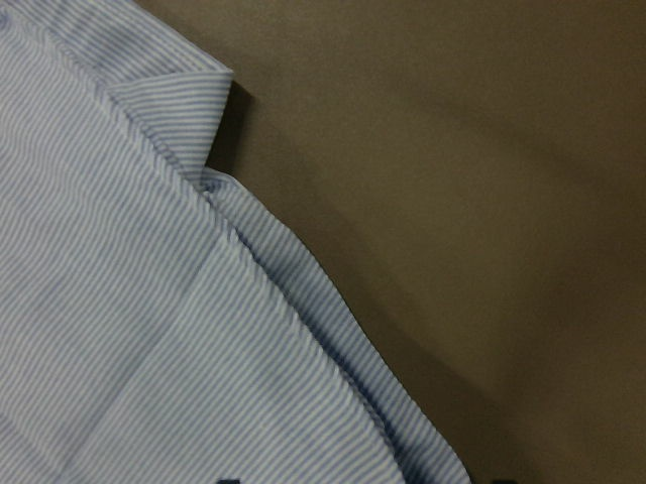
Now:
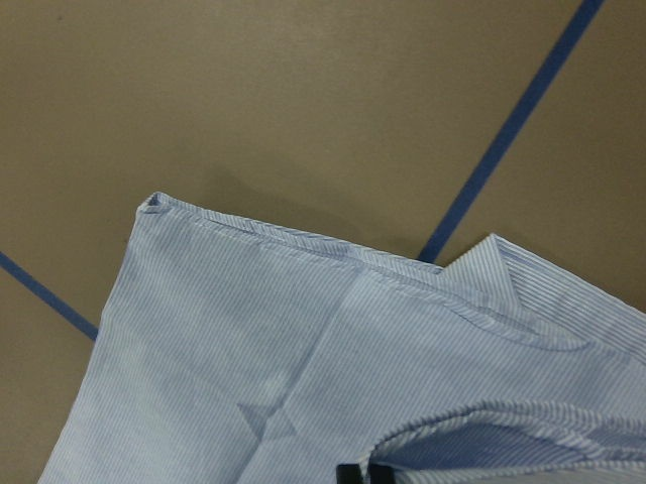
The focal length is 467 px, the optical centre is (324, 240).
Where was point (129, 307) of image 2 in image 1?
out of view
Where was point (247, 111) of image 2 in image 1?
out of view
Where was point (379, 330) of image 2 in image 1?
out of view
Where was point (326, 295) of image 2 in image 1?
out of view
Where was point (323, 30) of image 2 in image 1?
out of view
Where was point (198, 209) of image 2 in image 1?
out of view
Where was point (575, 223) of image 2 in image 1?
out of view
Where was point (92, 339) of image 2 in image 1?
out of view
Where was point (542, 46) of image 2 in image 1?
out of view
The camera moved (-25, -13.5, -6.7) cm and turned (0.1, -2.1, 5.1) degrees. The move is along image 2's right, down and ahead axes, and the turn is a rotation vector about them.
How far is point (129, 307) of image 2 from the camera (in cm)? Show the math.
In image 1: out of view, so can't triangulate
Estimated depth ≈ 33.3 cm
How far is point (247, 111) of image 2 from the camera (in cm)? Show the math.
In image 1: out of view, so can't triangulate
Estimated depth ≈ 31.0 cm
